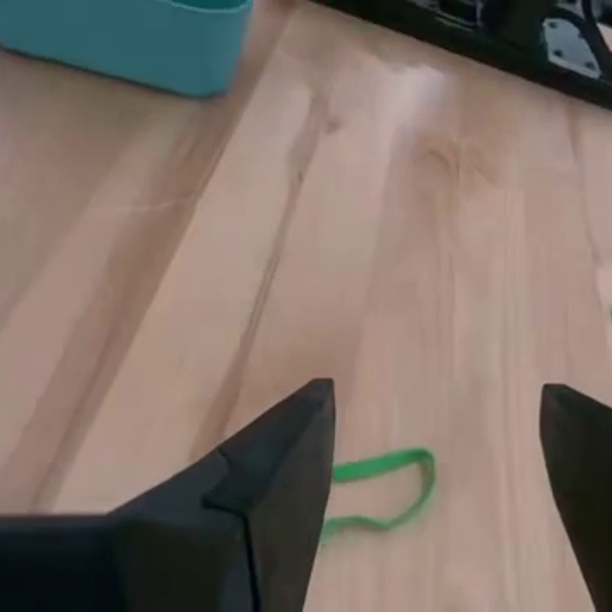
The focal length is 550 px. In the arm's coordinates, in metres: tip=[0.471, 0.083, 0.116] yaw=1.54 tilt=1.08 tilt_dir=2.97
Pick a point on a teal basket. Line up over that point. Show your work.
Teal basket: pixel (164, 43)
Where the gripper would land: (335, 568)
Gap right in the image ≈ -0.118 m
Gap up in the image ≈ 0.237 m
Image right, in the arm's axes = (cos(yaw), sin(yaw)) = (cos(1.54), sin(1.54)) = (0.031, 1.000)
Image up, in the arm's axes = (-sin(yaw), cos(yaw)) = (-1.000, 0.031)
Move = gap right × image right + gap up × image up = -0.118 × (0.031, 1.000) + 0.237 × (-1.000, 0.031) = (-0.241, -0.111) m
New position = tip + move = (0.471, 0.083) + (-0.241, -0.111) = (0.230, -0.028) m
Length of the move = √((-0.241)² + (-0.111)²) = 0.265 m
Lined up before the move (within 0.02 m)? 0.265 ≥ 0.02, so no
